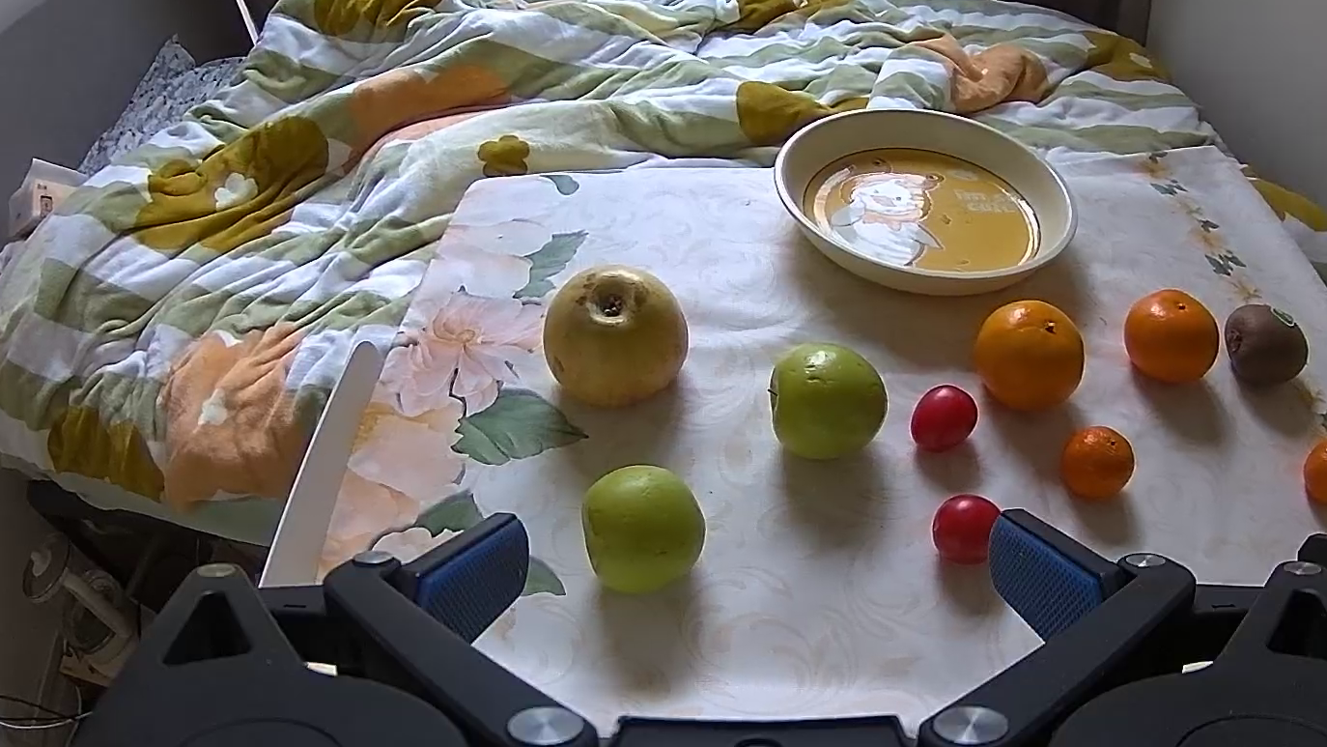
Which of these two is further from the camera: the flowered quilt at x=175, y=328, the orange fruit at x=1028, y=354?
=> The flowered quilt.
Edge to edge, how wide is the green apple at x=641, y=519? Round it.
=> 2 inches.
Nearer to camera: the green apple at x=641, y=519, or the bowl?
=> The green apple.
